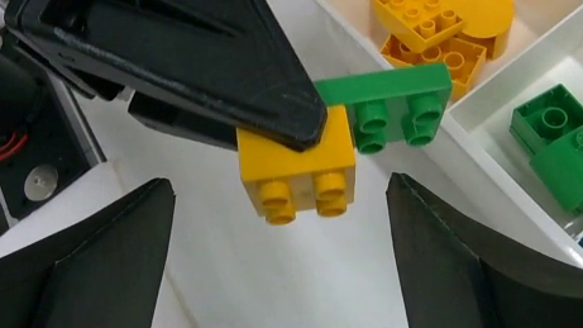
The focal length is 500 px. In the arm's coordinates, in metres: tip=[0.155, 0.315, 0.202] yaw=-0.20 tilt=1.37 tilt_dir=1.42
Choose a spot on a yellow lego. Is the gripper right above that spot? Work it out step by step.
Yellow lego: at (287, 182)
Going straight down, the gripper lands at: (279, 187)
Gap right in the image ≈ 0.005 m
Gap up in the image ≈ -0.003 m
Image right, in the arm's axes = (cos(yaw), sin(yaw)) = (cos(-0.20), sin(-0.20)) = (0.980, -0.199)
Image up, in the arm's axes = (-sin(yaw), cos(yaw)) = (0.199, 0.980)
Move = gap right × image right + gap up × image up = 0.005 × (0.980, -0.199) + (-0.003) × (0.199, 0.980) = (0.004, -0.004) m
New position = tip + move = (0.155, 0.315) + (0.004, -0.004) = (0.159, 0.311) m
Length of the move = √(0.004² + (-0.004)²) = 0.006 m
Lined up (within 0.02 m)? 0.006 < 0.02, so yes
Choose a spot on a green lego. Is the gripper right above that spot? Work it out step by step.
Green lego: at (391, 105)
Going straight down, the gripper lands at: (279, 187)
Gap right in the image ≈ 0.035 m
Gap up in the image ≈ 0.019 m
Image right, in the arm's axes = (cos(yaw), sin(yaw)) = (cos(-0.20), sin(-0.20)) = (0.980, -0.199)
Image up, in the arm's axes = (-sin(yaw), cos(yaw)) = (0.199, 0.980)
Move = gap right × image right + gap up × image up = 0.035 × (0.980, -0.199) + 0.019 × (0.199, 0.980) = (0.038, 0.012) m
New position = tip + move = (0.155, 0.315) + (0.038, 0.012) = (0.193, 0.327) m
Length of the move = √(0.038² + 0.012²) = 0.040 m
Lined up (within 0.02 m)? 0.040 ≥ 0.02, so no
